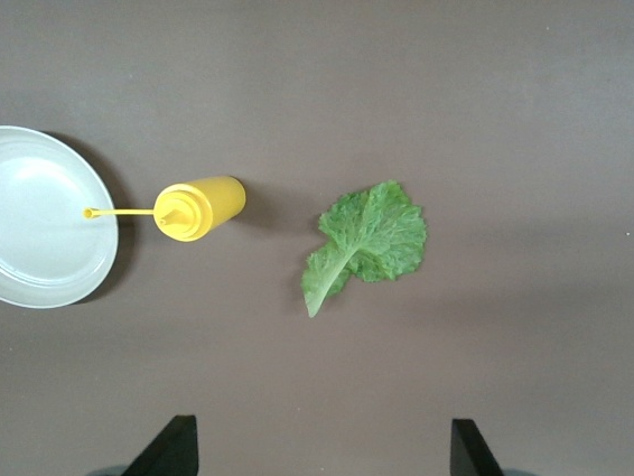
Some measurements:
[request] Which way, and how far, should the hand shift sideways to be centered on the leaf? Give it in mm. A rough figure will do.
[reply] Right by 34 millimeters
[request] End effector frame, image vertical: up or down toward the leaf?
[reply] Up
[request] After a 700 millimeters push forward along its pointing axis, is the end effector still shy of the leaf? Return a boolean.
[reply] False
